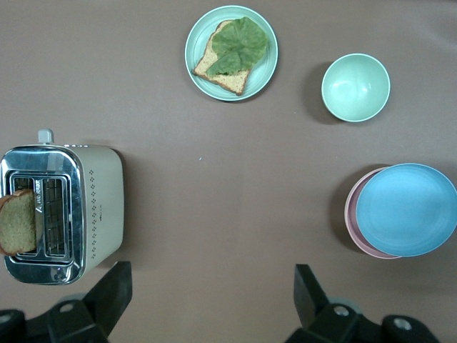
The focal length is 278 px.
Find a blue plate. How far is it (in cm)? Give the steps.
Position in the image: (406, 208)
Edges: (406, 164), (406, 256)
Size in pixels = 256 - 164 = 92 px
Physical size: about 19.2 cm
Depth = focal length * physical size / size in pixels = 278 * 19.2 / 92 = 58.0 cm
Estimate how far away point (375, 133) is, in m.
0.61
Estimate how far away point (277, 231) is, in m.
0.64
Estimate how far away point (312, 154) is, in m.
0.62
